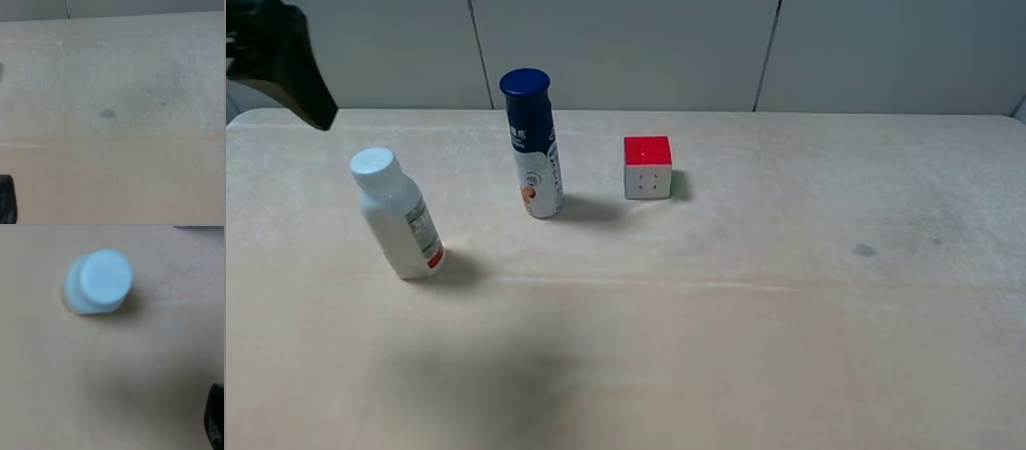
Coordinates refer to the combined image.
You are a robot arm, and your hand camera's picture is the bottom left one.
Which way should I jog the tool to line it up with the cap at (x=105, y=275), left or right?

Right.

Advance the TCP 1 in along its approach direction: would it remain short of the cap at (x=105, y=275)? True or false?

True.

